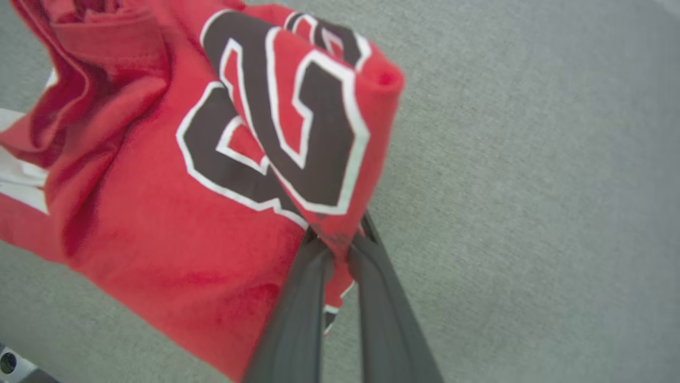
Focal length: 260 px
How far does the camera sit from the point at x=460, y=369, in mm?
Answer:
150 mm
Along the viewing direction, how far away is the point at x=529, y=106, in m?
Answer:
0.169 m
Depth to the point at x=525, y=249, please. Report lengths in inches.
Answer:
6.2 in
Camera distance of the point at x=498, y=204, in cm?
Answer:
15.9 cm
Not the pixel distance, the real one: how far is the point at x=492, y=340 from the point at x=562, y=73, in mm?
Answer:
187 mm
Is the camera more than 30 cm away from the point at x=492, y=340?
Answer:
no
